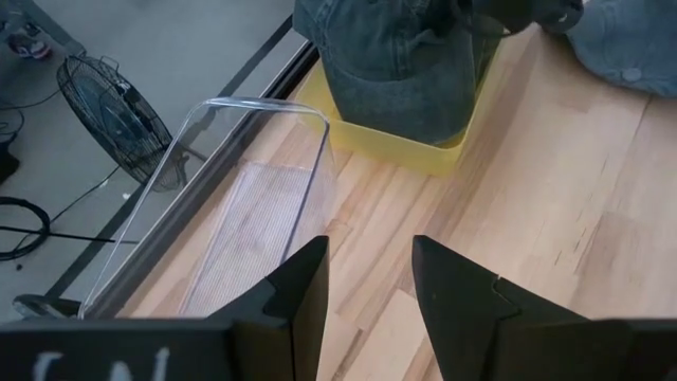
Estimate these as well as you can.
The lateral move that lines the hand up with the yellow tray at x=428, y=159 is 3.1 inches to the right.
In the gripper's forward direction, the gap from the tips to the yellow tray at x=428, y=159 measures 9.6 inches.
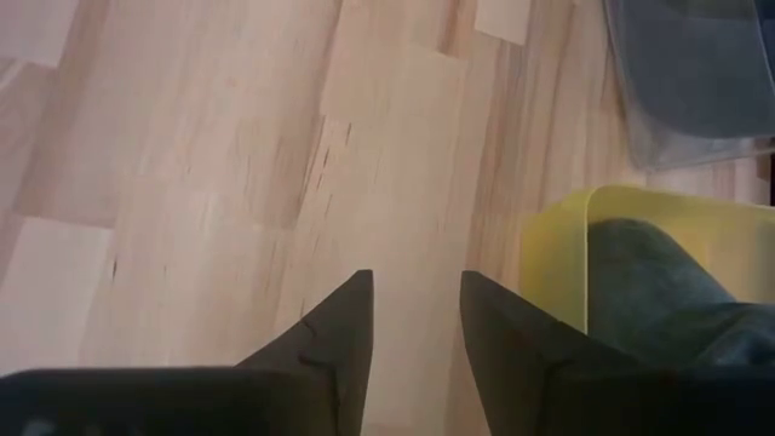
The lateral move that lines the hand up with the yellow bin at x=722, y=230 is 9.9 inches to the right.
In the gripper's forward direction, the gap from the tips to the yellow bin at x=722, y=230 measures 7.3 inches.
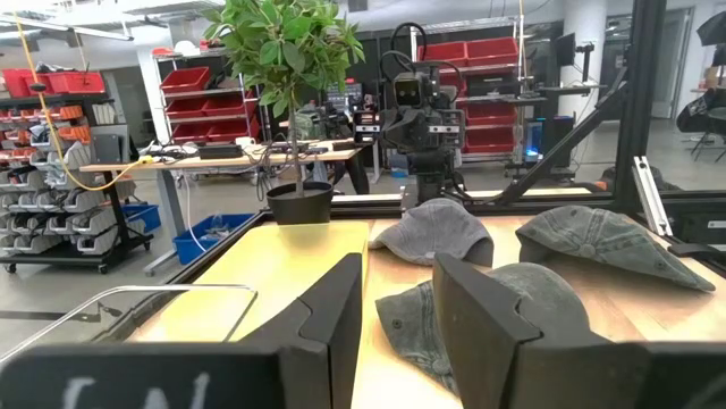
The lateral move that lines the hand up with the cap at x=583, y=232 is 10.6 inches to the right.
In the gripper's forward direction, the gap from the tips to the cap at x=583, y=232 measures 13.2 inches.
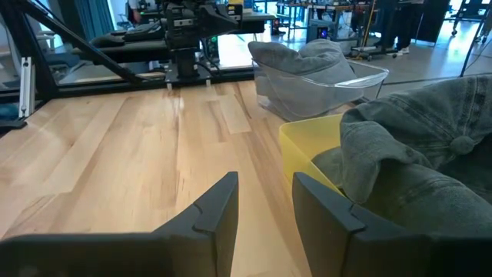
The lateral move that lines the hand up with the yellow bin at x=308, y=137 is 3.1 inches to the right.
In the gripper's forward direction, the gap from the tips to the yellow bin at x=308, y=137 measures 9.3 inches.
